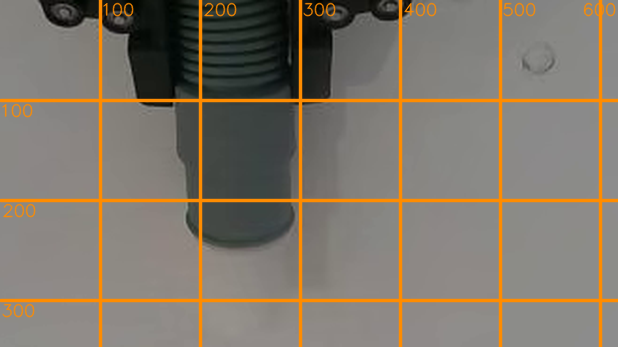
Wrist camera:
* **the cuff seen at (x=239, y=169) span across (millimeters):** 25
